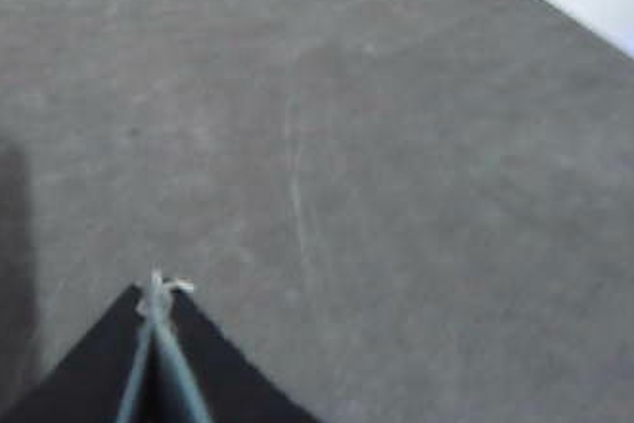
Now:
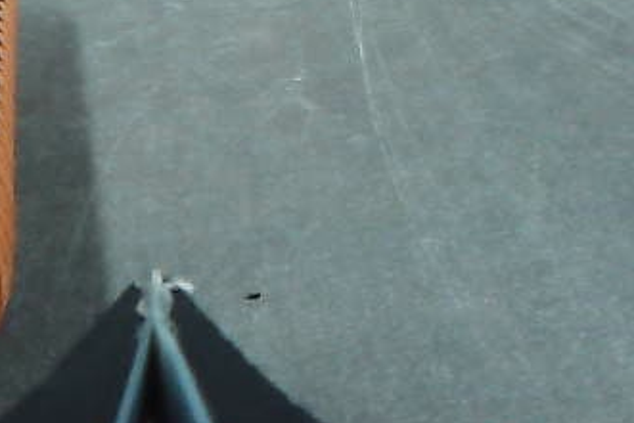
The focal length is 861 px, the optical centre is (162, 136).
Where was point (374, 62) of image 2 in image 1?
[308, 216]
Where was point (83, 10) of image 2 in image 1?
[33, 140]
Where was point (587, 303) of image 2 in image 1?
out of view
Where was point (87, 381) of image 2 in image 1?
on the gripper
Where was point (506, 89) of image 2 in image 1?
[428, 254]
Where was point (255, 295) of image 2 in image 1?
out of view
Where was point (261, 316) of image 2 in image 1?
out of view
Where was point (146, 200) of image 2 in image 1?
hidden
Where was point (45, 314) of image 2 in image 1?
out of view
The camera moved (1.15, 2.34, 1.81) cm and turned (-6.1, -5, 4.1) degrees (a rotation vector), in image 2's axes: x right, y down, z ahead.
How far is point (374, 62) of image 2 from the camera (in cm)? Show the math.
Same point in image 1: (308, 216)
Lens distortion: small
Without the rotation = (308, 216) rotated by (6.1, 5, -4.1) degrees = (388, 111)
Parallax in y = 111 − 62 = 49 px
Pixels from centre = 111 − 136 = -25 px
Depth = (focal length × move down − pixels from centre × move ahead) ÷ parallax = (861 × 2.34 − (-25) × 1.81) ÷ 49 = (2014.74 − (-45.25)) ÷ 49 = 2059.99 ÷ 49 = 42.0 cm
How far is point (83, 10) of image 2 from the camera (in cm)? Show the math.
Same point in image 1: (33, 140)
Lens distortion: small
Without the rotation = (33, 140) rotated by (6.1, 5, -4.1) degrees = (106, 55)
Parallax in y = 55 − 10 = 45 px
Pixels from centre = 55 − 136 = -81 px
Depth = (focal length × move down − pixels from centre × move ahead) ÷ parallax = (861 × 2.34 − (-81) × 1.81) ÷ 45 = (2014.74 − (-146.61)) ÷ 45 = 2161.35 ÷ 45 = 48.0 cm
